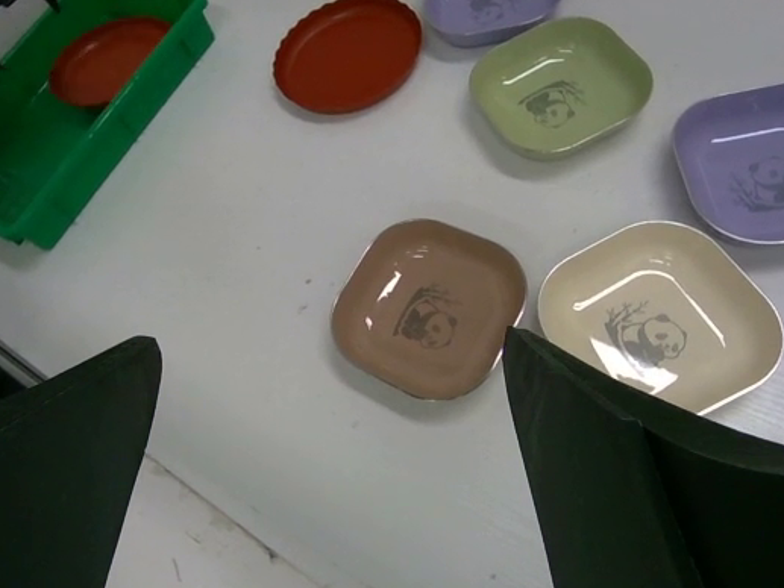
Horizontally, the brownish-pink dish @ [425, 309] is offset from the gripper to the right.
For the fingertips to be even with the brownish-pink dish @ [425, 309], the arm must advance 22 cm.
